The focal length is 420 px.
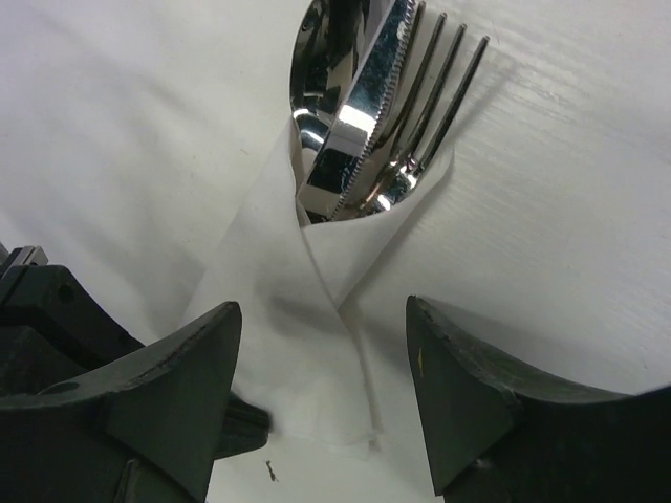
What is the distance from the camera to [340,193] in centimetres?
14.4

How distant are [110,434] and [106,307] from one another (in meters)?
0.25

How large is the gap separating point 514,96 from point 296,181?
0.08 meters

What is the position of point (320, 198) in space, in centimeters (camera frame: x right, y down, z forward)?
(-0.6, -2.0, 15.0)

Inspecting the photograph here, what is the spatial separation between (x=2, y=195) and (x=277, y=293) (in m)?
0.32

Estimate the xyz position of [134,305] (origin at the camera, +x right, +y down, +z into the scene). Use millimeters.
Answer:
(-128, 32, 261)

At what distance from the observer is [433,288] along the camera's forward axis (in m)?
0.14

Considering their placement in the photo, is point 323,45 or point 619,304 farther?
point 323,45

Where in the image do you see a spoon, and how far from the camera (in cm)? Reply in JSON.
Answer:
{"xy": [320, 52], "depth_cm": 13.6}

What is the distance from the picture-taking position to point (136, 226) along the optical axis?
24.0 centimetres

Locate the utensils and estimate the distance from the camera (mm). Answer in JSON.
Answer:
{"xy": [367, 115], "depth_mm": 129}

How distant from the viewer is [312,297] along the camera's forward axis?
0.554ft

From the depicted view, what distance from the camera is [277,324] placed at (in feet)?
0.61

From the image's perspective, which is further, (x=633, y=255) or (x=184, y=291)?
(x=184, y=291)

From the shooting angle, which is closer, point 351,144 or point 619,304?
point 619,304

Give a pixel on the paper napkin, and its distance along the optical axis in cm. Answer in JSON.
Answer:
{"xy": [304, 304], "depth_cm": 17.3}

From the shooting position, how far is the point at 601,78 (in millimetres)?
103

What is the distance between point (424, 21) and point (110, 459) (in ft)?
0.44

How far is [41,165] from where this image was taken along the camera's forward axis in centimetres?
29.5

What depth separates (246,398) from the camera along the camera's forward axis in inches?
8.20
